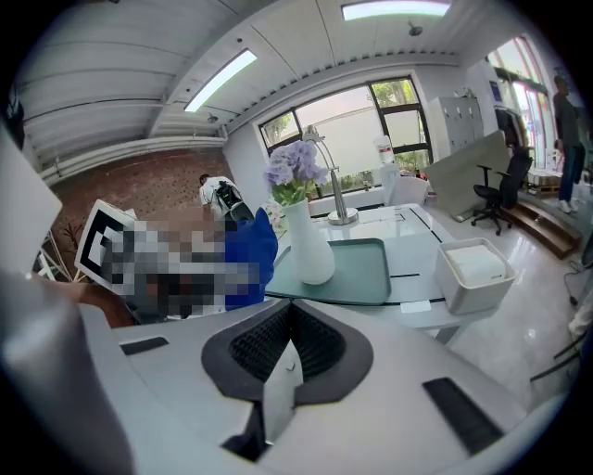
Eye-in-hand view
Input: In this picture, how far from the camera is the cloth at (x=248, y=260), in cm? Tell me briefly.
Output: The cloth at (x=248, y=260) is at a depth of 17.4 centimetres.
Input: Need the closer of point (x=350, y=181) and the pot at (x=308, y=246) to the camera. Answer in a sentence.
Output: Of the two, point (x=350, y=181) and the pot at (x=308, y=246), the one nearest the camera is the pot at (x=308, y=246).
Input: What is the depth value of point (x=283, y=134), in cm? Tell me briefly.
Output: The camera is separated from point (x=283, y=134) by 288.3 centimetres.
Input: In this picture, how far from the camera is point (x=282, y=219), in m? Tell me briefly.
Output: Along the camera's viewing axis, point (x=282, y=219) is 0.751 metres out.
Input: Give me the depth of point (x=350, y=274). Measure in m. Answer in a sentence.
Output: From the viewpoint of this photo, point (x=350, y=274) is 0.330 metres away.
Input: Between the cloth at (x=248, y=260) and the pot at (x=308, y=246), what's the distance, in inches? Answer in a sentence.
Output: The cloth at (x=248, y=260) and the pot at (x=308, y=246) sit about 6.0 inches from each other.
